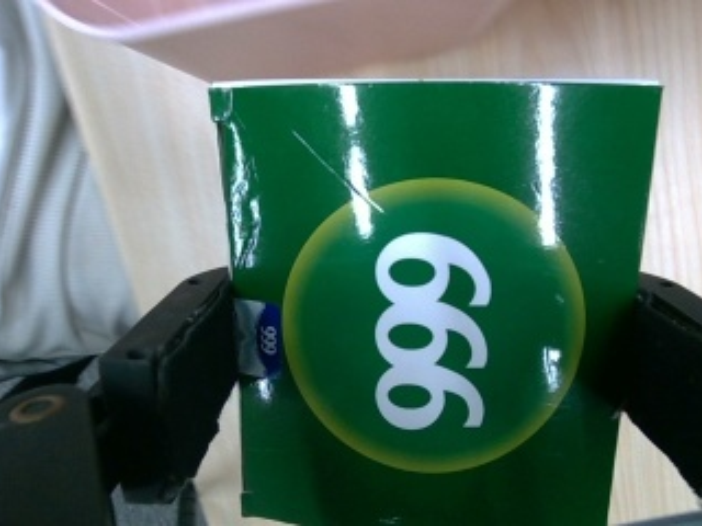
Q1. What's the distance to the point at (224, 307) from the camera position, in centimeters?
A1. 8.7

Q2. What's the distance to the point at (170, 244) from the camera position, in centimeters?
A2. 27.2

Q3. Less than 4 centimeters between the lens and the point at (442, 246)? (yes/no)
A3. no

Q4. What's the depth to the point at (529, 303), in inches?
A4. 3.2

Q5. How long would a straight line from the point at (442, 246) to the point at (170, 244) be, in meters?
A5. 0.223

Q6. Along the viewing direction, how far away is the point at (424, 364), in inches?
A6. 3.4

